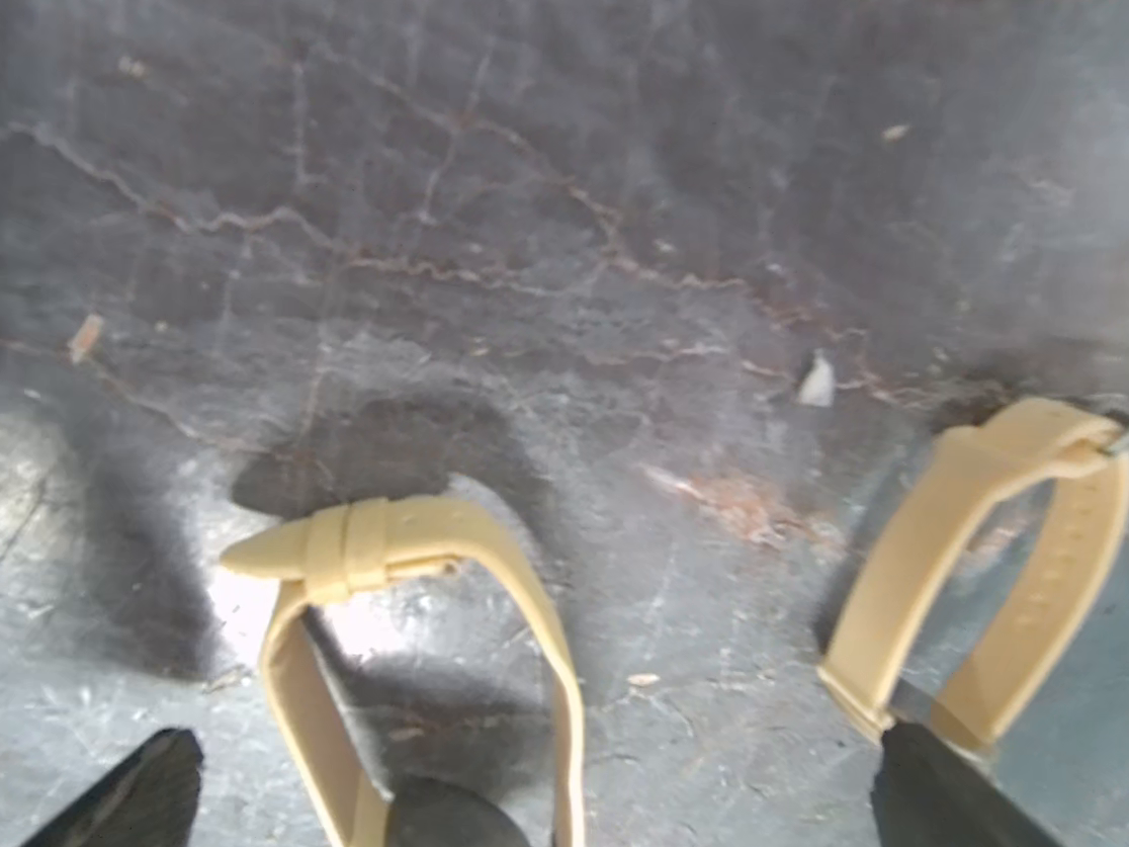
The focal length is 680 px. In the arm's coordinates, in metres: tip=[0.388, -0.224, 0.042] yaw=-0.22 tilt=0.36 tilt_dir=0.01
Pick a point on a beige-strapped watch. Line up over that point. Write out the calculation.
Beige-strapped watch: pixel (312, 702)
Going straight down, the gripper lands at: (480, 632)
Offset right in the image ≈ -0.029 m
Offset up in the image ≈ 0.003 m
Image right, in the arm's axes = (cos(yaw), sin(yaw)) = (cos(-0.22), sin(-0.22)) = (0.976, -0.218)
Image up, in the arm's axes = (-sin(yaw), cos(yaw)) = (0.218, 0.976)
Move = offset right * image right + offset up * image up = -0.029 * (0.976, -0.218) + 0.003 * (0.218, 0.976) = (-0.028, 0.009) m
New position = tip + move = (0.388, -0.224) + (-0.028, 0.009) = (0.360, -0.215) m
Distance to move = sqrt((-0.028)^2 + 0.009^2) = 0.029 m
Lined up before the move (within 0.02 m)? 0.029 >= 0.02, so no
